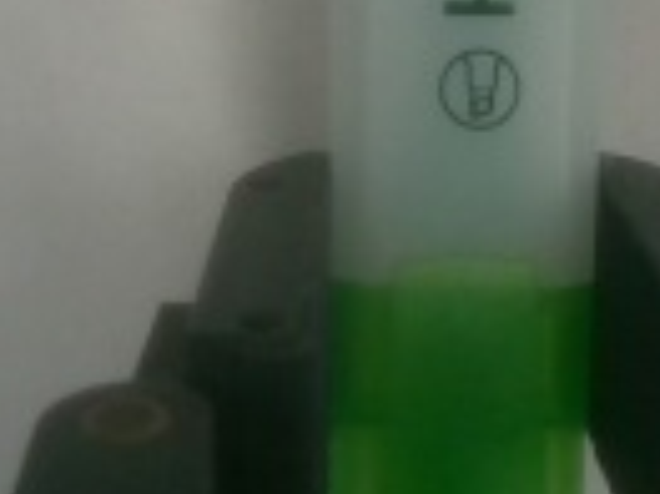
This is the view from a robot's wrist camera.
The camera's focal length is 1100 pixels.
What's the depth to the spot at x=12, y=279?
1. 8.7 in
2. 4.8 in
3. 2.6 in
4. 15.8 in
2
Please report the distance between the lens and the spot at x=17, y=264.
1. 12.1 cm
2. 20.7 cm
1
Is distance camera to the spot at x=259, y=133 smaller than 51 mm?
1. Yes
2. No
2
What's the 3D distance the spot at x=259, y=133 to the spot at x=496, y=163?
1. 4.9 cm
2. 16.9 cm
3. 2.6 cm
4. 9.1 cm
1
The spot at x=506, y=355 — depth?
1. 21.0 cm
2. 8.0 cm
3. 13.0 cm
2
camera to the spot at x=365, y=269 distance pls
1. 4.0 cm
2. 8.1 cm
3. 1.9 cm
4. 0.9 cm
2
